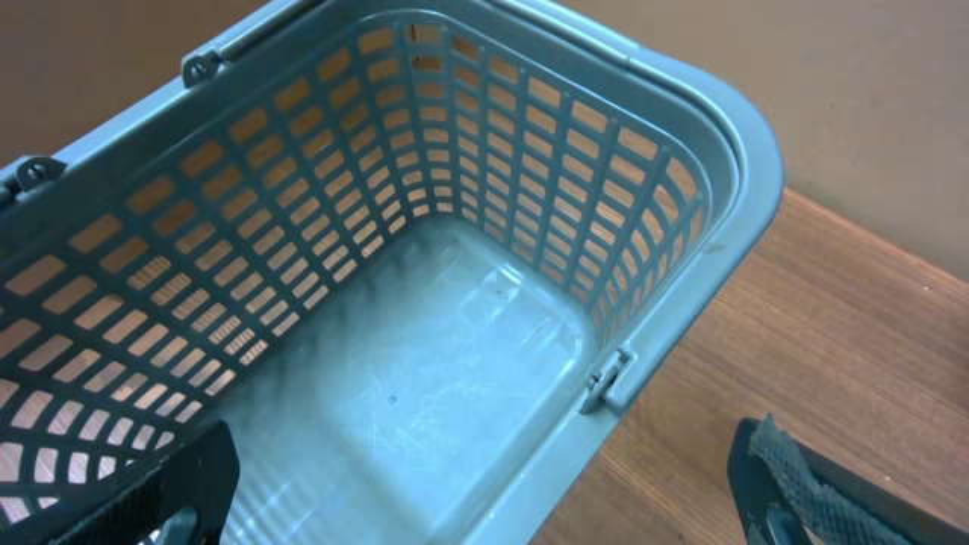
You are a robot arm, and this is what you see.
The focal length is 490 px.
### In a straight line, how far is the basket near x=382, y=250 from the fingertips?
41.7 cm

